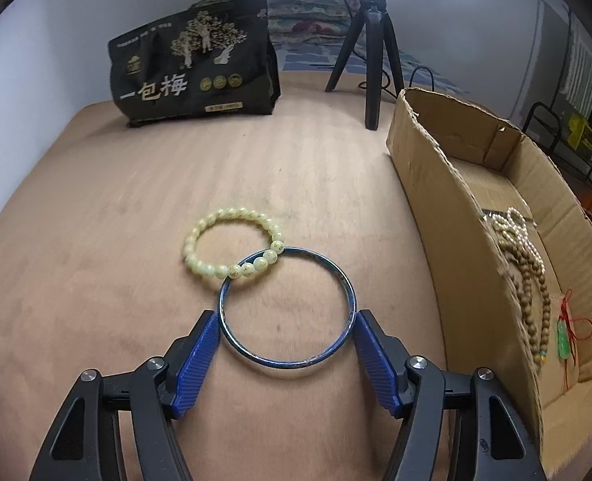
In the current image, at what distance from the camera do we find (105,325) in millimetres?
112

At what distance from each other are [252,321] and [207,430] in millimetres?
62

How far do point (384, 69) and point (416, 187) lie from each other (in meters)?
0.58

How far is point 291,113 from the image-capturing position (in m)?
0.27

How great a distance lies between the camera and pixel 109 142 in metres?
0.26

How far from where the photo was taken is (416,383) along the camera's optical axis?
0.07 metres

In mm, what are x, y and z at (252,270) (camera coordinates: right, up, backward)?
(-24, -16, -133)

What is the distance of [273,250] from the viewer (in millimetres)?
140

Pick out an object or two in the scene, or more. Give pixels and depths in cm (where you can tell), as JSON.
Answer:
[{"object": "blue bangle", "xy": [287, 308]}, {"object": "yellow bead bracelet", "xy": [232, 244]}, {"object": "cardboard box", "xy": [452, 207], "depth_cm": 9.8}]

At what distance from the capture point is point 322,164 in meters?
0.20

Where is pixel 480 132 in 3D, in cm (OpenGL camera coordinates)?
(18.8, 11.1, -18.1)

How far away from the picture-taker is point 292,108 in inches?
10.87

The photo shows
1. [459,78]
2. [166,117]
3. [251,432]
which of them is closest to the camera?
[251,432]

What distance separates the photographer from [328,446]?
82mm

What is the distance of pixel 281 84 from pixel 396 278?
13.94 inches

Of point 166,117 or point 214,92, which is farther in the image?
point 166,117

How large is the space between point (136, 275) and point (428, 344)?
0.18 m

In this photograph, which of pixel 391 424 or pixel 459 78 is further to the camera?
pixel 459 78
